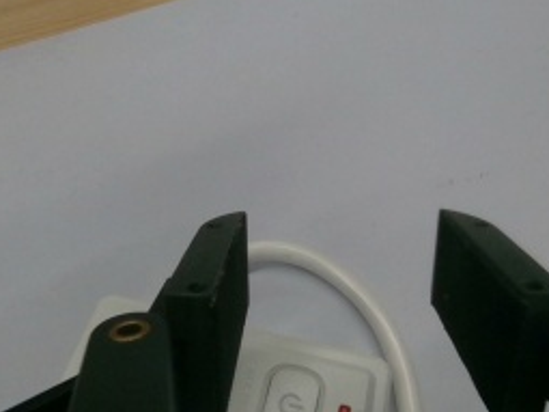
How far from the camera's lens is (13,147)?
0.649 feet

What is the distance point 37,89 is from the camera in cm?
21.9

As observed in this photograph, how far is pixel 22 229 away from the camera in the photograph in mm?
175

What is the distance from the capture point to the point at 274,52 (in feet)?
0.781

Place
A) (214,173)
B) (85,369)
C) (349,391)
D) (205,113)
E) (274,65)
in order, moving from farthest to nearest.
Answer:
(274,65)
(205,113)
(214,173)
(349,391)
(85,369)

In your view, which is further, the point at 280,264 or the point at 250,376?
the point at 280,264

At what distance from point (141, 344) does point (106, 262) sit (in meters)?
0.108

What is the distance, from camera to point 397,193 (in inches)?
7.38

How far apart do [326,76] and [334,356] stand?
14.7cm

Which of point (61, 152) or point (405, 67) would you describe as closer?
point (61, 152)

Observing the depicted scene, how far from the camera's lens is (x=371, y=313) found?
0.498 ft

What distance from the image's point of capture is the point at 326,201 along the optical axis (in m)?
0.184

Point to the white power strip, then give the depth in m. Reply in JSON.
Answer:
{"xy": [293, 406], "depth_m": 0.116}

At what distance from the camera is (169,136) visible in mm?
203

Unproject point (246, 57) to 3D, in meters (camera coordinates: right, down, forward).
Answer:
(-0.014, -0.074, 0.235)

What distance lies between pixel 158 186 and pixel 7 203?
0.186ft

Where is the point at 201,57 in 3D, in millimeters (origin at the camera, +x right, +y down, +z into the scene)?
(-36, -73, 235)

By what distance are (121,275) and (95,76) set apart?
10.9 centimetres
